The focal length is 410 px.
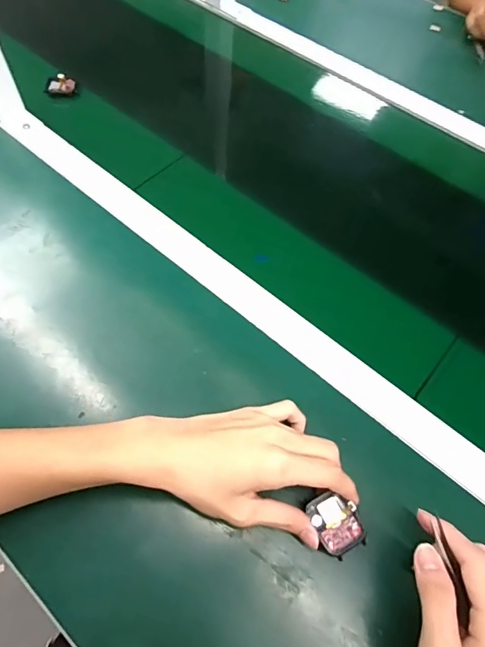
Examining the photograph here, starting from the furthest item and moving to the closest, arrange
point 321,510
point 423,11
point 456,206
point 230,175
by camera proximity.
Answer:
point 230,175 > point 456,206 > point 423,11 > point 321,510

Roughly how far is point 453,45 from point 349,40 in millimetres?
183

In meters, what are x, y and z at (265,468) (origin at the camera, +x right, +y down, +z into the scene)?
(0.017, 0.107, 0.307)

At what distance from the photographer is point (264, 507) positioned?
32.1 centimetres

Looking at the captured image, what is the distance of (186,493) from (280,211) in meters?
1.35

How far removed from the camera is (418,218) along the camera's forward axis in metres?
1.28

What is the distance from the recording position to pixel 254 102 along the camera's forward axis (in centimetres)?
138.9

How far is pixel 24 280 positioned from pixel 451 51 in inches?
33.21

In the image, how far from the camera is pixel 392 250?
1400 millimetres

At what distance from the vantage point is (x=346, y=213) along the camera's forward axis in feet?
4.74

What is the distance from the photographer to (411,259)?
1345mm

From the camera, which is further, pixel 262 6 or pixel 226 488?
pixel 262 6

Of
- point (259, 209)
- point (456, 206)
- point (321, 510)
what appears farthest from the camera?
point (456, 206)

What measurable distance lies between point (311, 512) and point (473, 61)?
79.9 cm

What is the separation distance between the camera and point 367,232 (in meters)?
1.41

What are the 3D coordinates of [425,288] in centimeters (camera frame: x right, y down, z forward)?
(54.8, -10.4, 126.6)

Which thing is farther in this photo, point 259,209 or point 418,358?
point 259,209

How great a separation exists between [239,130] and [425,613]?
1.47m

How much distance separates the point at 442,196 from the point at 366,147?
301 mm

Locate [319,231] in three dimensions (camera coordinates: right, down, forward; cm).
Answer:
(27.8, -33.1, 150.5)

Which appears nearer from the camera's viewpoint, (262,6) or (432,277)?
(262,6)

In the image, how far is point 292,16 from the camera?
31.76 inches

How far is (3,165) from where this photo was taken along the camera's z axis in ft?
1.93
